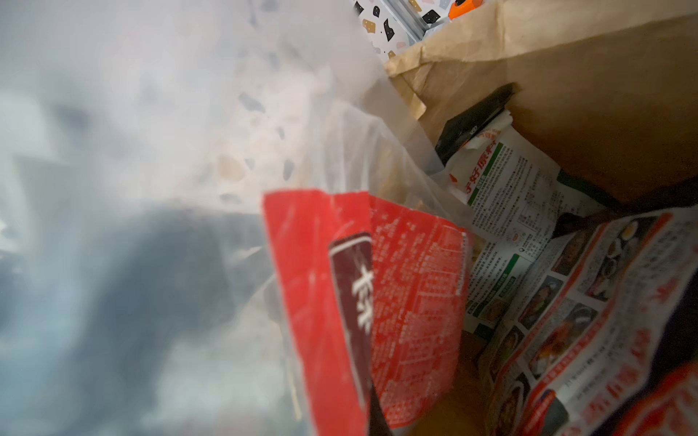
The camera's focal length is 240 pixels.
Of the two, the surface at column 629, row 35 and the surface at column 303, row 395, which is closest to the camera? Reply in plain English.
Between the surface at column 629, row 35 and the surface at column 303, row 395, the one that comes first in depth is the surface at column 303, row 395.
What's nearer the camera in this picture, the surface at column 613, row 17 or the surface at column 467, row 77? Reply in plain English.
The nearer to the camera, of the surface at column 613, row 17 and the surface at column 467, row 77, is the surface at column 613, row 17.
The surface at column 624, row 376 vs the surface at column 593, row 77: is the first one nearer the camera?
yes
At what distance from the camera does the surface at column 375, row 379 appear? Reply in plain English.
The camera sees the surface at column 375, row 379 at a depth of 12.1 centimetres.
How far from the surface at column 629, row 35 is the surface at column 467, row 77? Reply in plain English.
In the real scene, the surface at column 467, row 77 and the surface at column 629, row 35 are separated by 6.2 centimetres, point to point.
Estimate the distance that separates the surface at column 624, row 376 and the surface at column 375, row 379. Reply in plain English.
The estimated distance from the surface at column 375, row 379 to the surface at column 624, row 376 is 11.0 centimetres.
